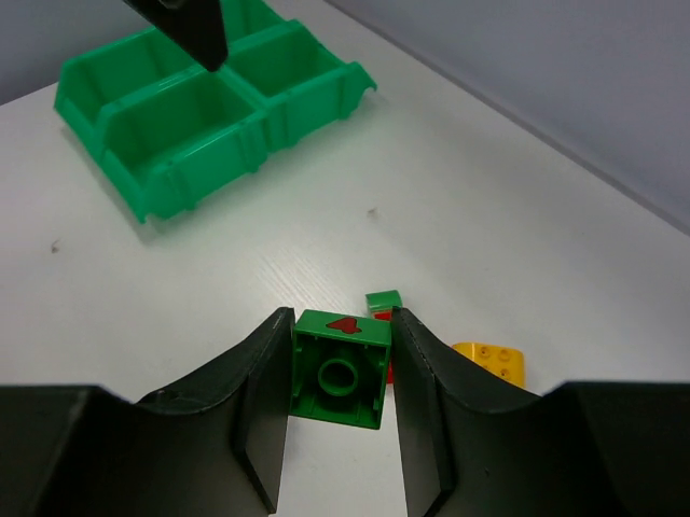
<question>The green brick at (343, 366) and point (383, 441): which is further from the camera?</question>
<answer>Point (383, 441).</answer>
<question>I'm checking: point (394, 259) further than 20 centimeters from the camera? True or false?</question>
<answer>True.</answer>
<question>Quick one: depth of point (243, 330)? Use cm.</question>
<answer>41.5 centimeters.</answer>
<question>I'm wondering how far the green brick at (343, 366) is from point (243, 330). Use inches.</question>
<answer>11.6 inches.</answer>
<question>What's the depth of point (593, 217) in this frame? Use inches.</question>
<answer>19.5 inches.</answer>
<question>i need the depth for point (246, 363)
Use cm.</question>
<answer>9.4 centimeters.</answer>
